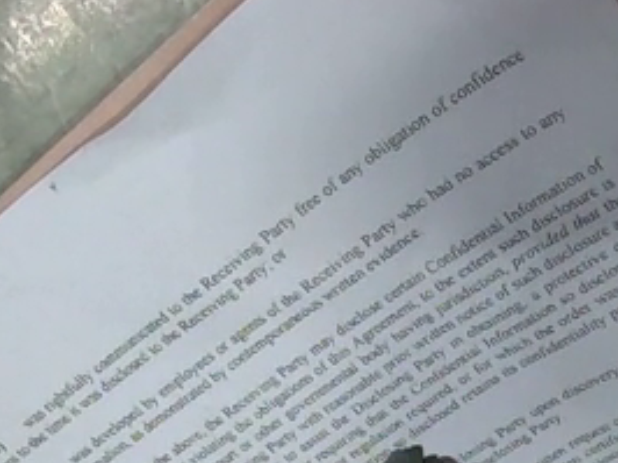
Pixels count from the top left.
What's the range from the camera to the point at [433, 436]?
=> Roughly 20.4 cm from the viewpoint.
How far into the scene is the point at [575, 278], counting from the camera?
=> Estimated at 18.6 cm.
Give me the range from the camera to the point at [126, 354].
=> 20.5 cm, roughly.
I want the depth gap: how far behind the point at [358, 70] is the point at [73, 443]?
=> 3.9 cm.
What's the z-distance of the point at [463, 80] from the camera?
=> It's roughly 17.5 cm from the lens.
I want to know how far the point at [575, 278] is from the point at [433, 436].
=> 5.0 cm
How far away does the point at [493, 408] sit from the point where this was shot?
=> Its depth is about 20.0 cm.
